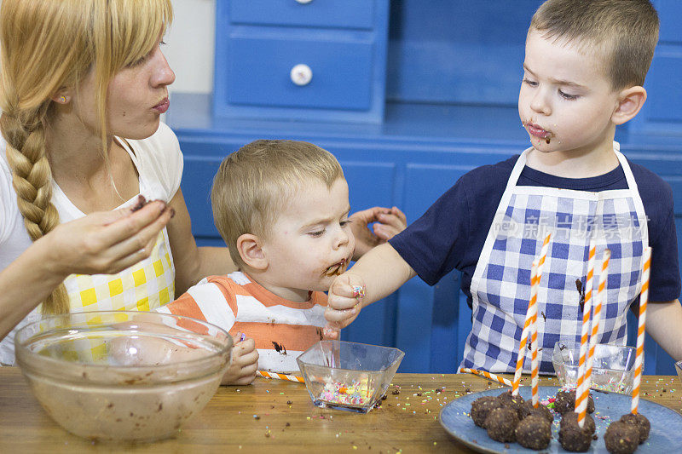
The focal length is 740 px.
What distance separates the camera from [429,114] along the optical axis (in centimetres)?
249

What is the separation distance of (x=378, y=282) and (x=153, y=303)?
1.42ft

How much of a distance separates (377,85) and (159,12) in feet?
3.52

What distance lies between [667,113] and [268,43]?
1223 millimetres

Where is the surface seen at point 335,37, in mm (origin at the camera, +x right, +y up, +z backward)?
(-16, 554, -2158)

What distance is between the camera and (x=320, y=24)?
215 cm

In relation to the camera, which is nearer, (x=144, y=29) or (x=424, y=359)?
(x=144, y=29)

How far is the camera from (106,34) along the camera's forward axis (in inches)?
45.8

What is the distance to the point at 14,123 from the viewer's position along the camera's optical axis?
1.21 metres

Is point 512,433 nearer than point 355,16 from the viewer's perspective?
Yes

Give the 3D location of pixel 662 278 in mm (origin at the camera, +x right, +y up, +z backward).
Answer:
(598, -97, -1378)

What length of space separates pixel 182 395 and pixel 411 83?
200 cm

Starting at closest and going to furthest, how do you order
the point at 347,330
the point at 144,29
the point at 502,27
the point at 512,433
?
1. the point at 512,433
2. the point at 144,29
3. the point at 347,330
4. the point at 502,27

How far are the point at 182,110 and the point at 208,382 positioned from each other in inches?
60.7

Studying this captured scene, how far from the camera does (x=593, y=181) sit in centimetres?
137

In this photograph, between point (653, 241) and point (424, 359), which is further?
point (424, 359)

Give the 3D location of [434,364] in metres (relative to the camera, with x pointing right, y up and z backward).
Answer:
(0.20, -0.30, -1.62)

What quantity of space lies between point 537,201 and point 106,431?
0.88 metres

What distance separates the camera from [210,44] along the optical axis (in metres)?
2.55

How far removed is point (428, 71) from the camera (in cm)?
264

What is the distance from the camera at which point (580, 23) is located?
4.11 ft

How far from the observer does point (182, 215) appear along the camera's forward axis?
161 centimetres

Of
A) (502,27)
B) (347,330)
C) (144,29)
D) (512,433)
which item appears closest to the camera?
(512,433)
